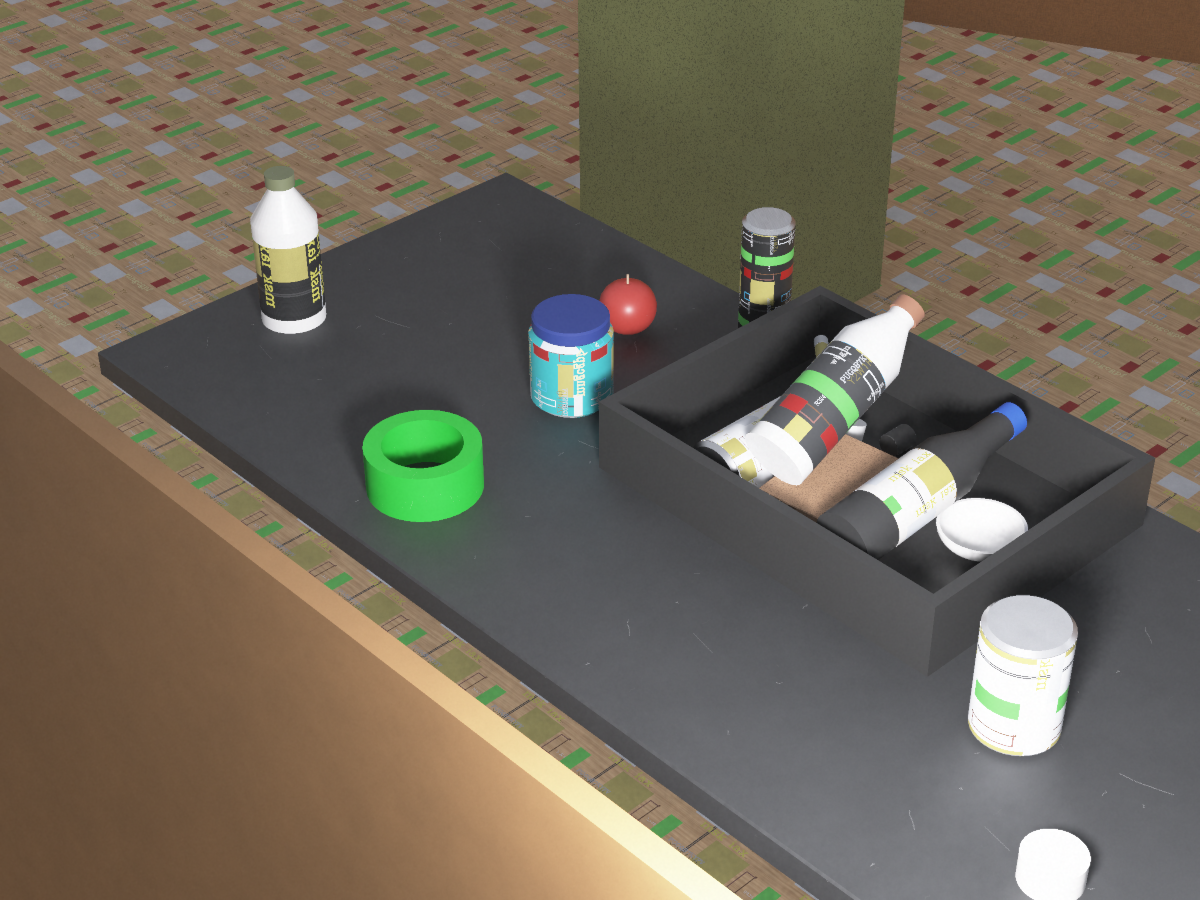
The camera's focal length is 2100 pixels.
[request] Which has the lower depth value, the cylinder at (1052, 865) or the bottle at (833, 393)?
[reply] the cylinder
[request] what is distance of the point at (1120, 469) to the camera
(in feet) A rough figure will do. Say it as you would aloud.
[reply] six feet
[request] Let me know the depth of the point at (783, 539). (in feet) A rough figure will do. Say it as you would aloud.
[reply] six feet
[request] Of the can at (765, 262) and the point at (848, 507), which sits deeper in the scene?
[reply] the can at (765, 262)
